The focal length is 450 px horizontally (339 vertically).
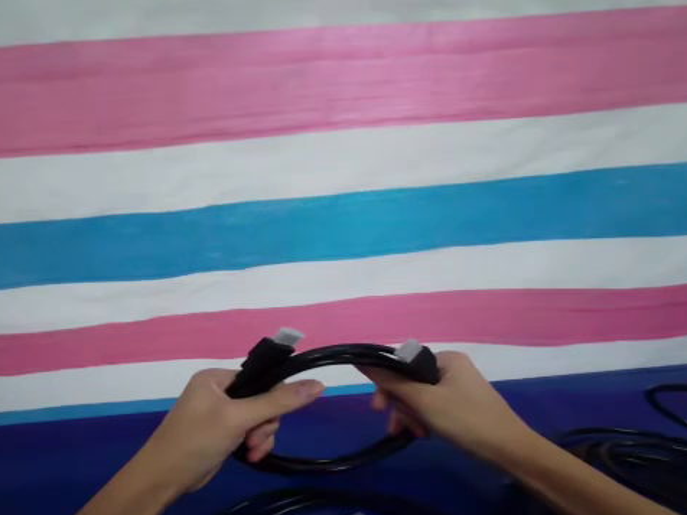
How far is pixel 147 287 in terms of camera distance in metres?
0.37

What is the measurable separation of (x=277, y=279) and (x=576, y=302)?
27.2 centimetres

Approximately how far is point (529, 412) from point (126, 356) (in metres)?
0.43

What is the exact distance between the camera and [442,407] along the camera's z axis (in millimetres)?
261

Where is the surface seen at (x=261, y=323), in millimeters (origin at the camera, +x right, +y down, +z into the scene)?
(-76, 81, 410)

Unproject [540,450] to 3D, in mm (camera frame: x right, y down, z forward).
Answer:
(106, 138, 246)

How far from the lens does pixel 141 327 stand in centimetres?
39.1

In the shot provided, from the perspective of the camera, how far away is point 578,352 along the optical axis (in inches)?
17.99

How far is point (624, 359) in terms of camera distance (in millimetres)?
464

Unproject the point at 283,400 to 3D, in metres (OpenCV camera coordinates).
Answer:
(-0.032, 0.102, 0.232)

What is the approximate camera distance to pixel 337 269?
1.300 ft

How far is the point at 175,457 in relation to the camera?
8.12 inches

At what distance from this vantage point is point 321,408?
408mm

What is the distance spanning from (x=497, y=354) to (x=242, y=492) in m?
0.29

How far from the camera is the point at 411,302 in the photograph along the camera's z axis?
1.386ft
